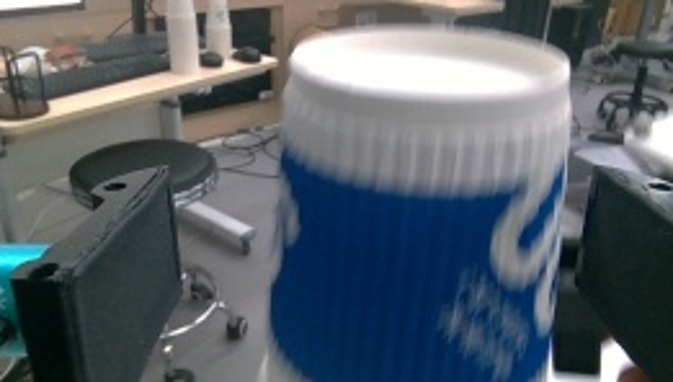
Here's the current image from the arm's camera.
Query: Verify: the spot at [604, 73] has smaller depth from the camera than the spot at [207, 347].
[A] Yes
[B] No
Result: B
Query: Verify: the spot at [321, 14] has smaller depth from the camera than the spot at [217, 223].
[A] Yes
[B] No
Result: B
Query: Verify: the spot at [235, 109] has smaller depth from the camera than the spot at [663, 148].
[A] No
[B] Yes
Result: A
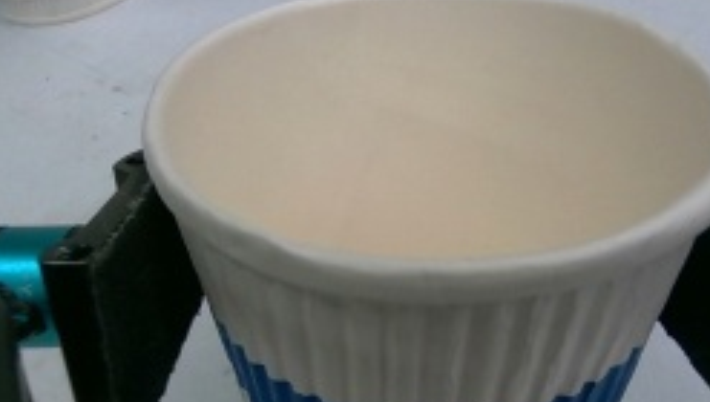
Query: Verify: the cup at pixel [435, 346] has smaller depth from the camera than the spot at [139, 70].
[A] No
[B] Yes
Result: B
